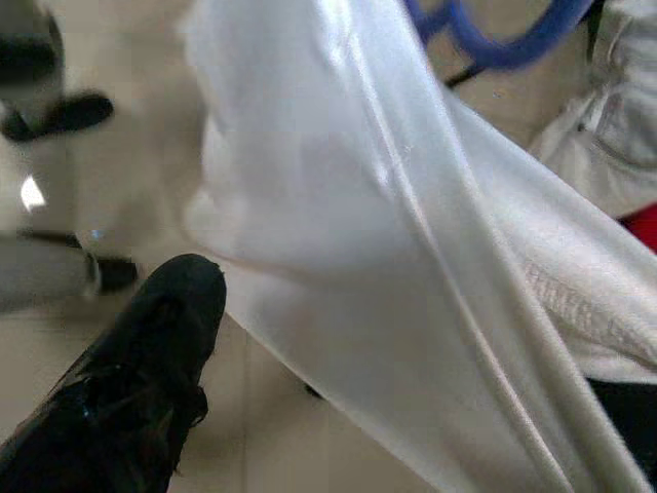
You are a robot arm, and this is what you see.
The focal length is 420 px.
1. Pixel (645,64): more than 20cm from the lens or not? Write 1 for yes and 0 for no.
1
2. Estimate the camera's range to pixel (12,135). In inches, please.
28in.
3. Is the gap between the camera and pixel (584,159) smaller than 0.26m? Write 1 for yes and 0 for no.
0
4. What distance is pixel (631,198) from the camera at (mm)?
423mm.
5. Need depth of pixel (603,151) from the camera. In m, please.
0.44m.
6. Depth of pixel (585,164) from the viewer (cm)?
46cm.
